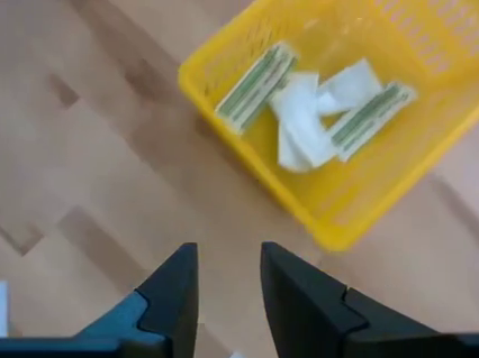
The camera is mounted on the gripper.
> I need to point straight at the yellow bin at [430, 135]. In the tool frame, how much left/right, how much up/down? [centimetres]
10.9 to the right; 2.0 up
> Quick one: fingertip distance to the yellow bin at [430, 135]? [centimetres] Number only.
14.6
